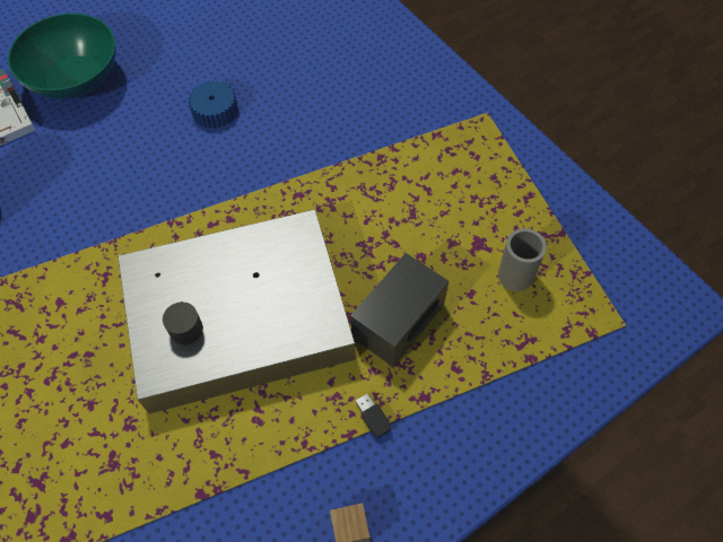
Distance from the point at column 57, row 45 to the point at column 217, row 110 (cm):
21 centimeters
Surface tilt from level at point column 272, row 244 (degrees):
0°
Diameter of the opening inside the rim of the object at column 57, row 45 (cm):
11 centimeters
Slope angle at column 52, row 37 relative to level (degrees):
57°
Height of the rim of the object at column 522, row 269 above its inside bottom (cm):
5 centimeters
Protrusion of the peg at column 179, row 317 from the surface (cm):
2 centimeters
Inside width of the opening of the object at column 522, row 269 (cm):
3 centimeters
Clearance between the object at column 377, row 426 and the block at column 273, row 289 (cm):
3 centimeters
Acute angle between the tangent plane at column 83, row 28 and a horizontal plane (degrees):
63°
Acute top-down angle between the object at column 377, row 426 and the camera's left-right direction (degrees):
58°
